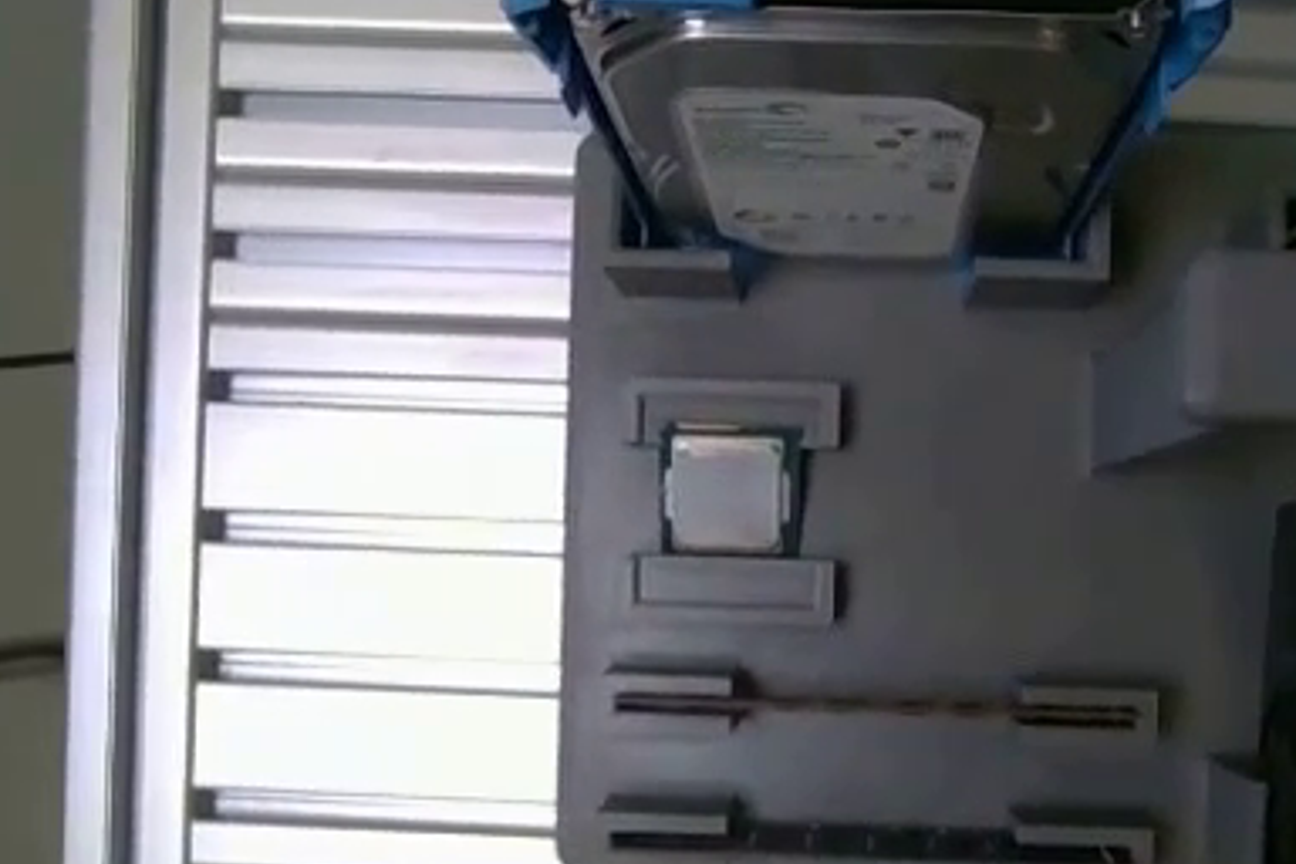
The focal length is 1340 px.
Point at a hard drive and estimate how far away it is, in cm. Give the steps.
Position in the image: (855, 89)
Edges: (547, 63), (1170, 95)
Span in the image = sqrt((1170 - 547)**2 + (95 - 63)**2) = 624 px
Physical span ~ 11.1 cm
Depth = focal length * physical span / span in the image = 1340 * 11.1 / 624 = 23.8 cm
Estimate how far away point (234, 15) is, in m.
0.368
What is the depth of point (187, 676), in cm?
37.0
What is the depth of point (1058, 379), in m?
0.358
